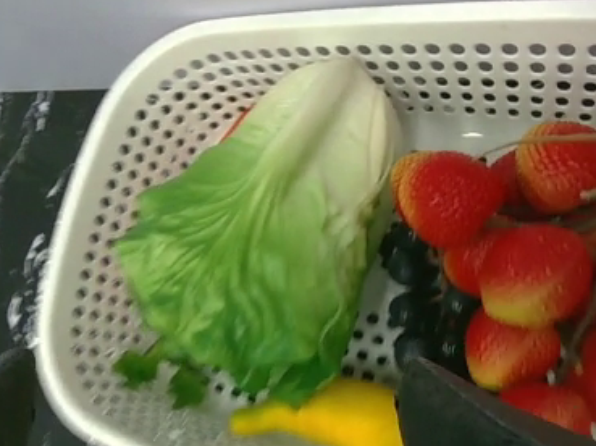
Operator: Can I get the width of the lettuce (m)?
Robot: 0.116 m
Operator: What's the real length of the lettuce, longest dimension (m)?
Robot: 0.199 m
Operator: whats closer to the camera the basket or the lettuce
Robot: the lettuce
